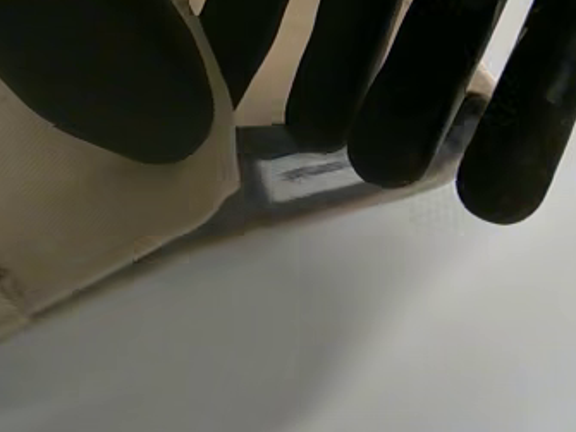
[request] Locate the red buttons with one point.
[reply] Not in this picture.
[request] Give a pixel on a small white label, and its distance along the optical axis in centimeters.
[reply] 308,176, 26.4cm
